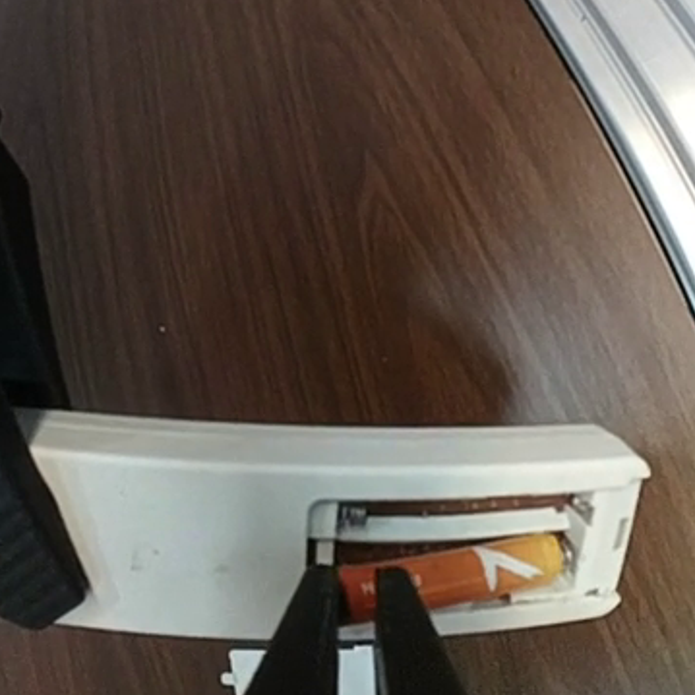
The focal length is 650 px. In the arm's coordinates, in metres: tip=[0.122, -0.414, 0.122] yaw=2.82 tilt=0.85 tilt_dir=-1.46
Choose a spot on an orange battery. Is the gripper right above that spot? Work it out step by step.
Orange battery: pixel (492, 570)
Going straight down, the gripper lands at: (513, 528)
Offset right in the picture ≈ 0.016 m (measured parallel to the ground, though from here the point appears left of the landing spot)
Offset up in the picture ≈ 0.001 m
Picture right, in the arm's axes = (cos(yaw), sin(yaw)) = (cos(2.82), sin(2.82)) = (-0.949, 0.316)
Picture up, in the arm's axes = (-sin(yaw), cos(yaw)) = (-0.316, -0.949)
Move = offset right * picture right + offset up * picture up = 0.016 * (-0.949, 0.316) + 0.001 * (-0.316, -0.949) = (-0.015, 0.004) m
Target = tip + move = (0.122, -0.414) + (-0.015, 0.004) = (0.107, -0.410) m
Length of the move = sqrt((-0.015)^2 + 0.004^2) = 0.016 m
Lined up (within 0.02 m)? 0.016 < 0.02, so yes
